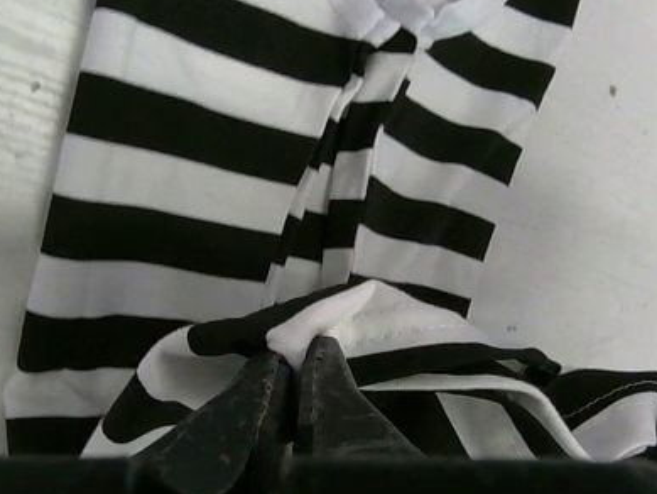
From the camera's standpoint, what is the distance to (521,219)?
0.34 meters

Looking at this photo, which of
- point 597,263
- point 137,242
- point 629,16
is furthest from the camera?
point 597,263

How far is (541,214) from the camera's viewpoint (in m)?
0.35

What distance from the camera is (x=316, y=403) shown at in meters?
0.10

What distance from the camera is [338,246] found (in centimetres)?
26.9

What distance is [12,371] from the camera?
0.21 m

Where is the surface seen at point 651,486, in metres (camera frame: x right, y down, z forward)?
(0.017, 0.012, 0.034)

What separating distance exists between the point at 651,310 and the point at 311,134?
0.29 m

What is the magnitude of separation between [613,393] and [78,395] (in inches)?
7.03

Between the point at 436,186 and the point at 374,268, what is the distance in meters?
0.05

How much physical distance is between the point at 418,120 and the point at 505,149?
59 millimetres

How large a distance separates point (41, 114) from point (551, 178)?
0.25m

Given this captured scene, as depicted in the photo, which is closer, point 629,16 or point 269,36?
point 269,36

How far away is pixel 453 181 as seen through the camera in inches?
12.15

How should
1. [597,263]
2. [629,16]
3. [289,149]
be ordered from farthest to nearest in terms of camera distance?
[597,263] → [629,16] → [289,149]

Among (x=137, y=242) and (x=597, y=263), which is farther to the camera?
(x=597, y=263)

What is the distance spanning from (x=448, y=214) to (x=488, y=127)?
4.5cm

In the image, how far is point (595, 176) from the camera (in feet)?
1.21

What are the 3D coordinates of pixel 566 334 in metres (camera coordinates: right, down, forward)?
(0.139, 0.051, 0.385)

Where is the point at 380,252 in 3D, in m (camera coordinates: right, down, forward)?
(0.023, 0.003, 0.292)

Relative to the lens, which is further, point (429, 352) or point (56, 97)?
point (56, 97)

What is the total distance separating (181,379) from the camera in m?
0.15

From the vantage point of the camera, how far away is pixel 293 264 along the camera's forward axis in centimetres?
26.8
